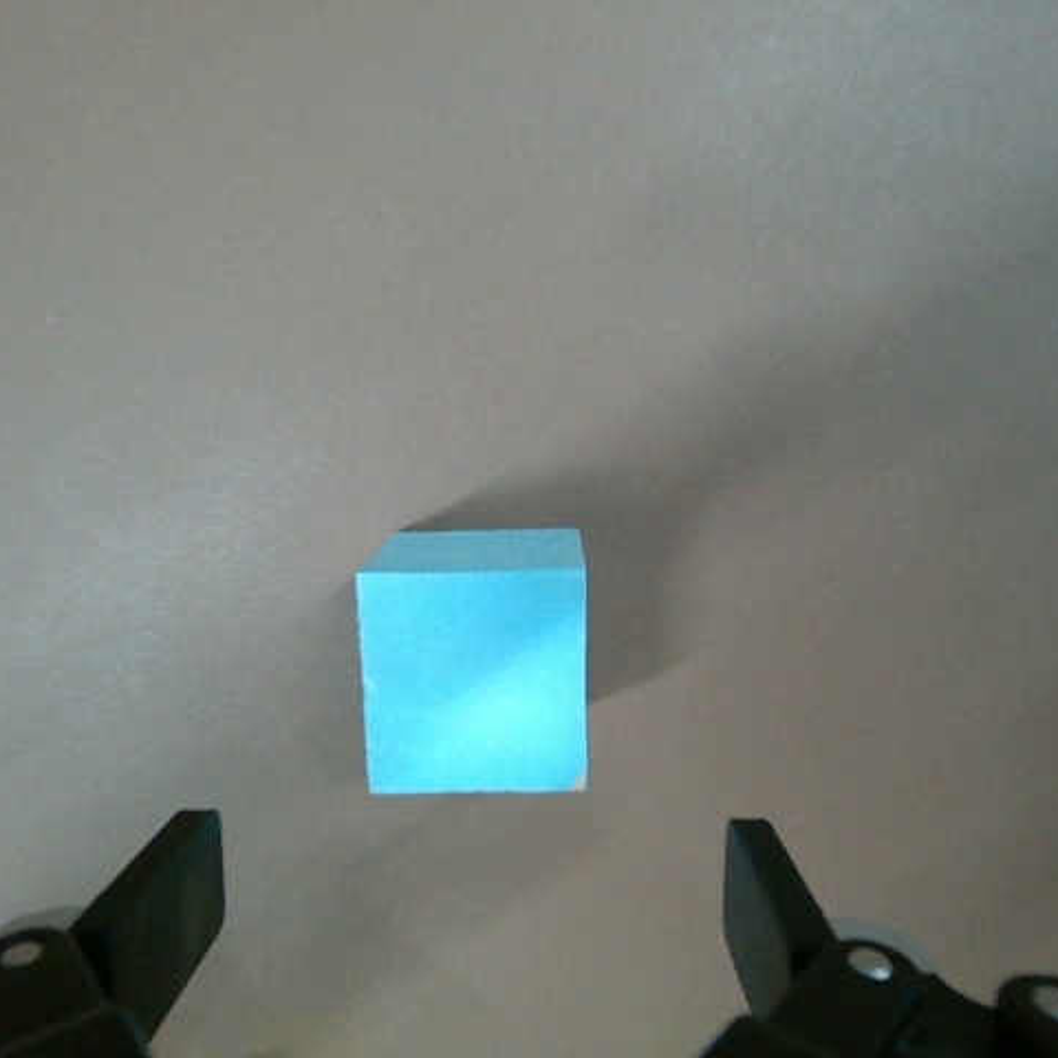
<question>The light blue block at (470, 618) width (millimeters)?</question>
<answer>58 millimeters</answer>
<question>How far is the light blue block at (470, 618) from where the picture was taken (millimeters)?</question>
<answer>221 millimeters</answer>
